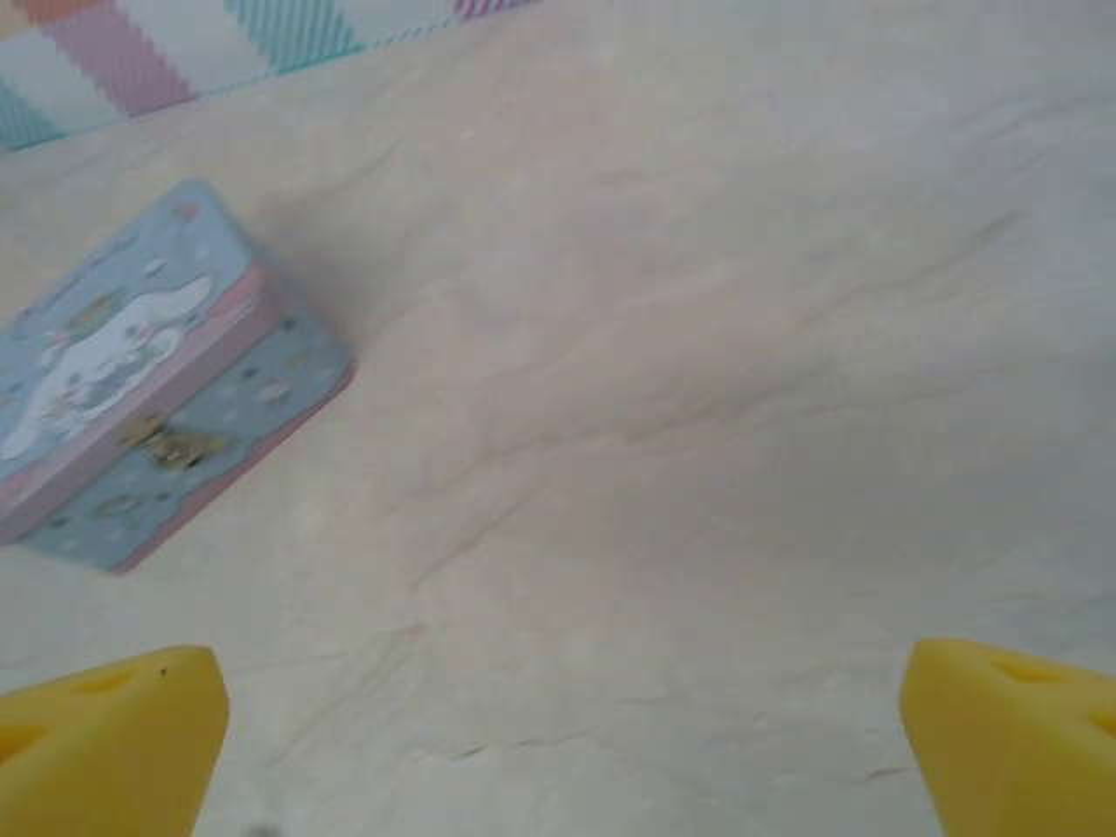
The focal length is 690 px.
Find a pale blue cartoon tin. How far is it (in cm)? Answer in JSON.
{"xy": [171, 358], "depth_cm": 30.1}
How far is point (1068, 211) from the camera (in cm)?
27.4
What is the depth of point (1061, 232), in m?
0.271
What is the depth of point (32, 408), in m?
0.321
